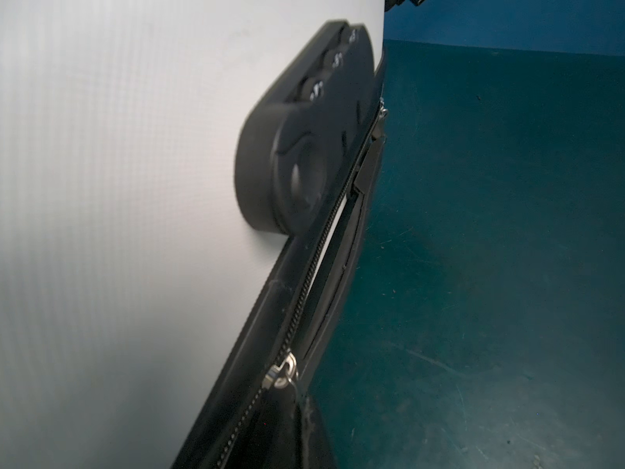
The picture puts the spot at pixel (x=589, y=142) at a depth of 11 inches.
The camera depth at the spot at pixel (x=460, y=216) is 10 inches.
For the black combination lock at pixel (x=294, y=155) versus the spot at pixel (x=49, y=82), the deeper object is the black combination lock at pixel (x=294, y=155).
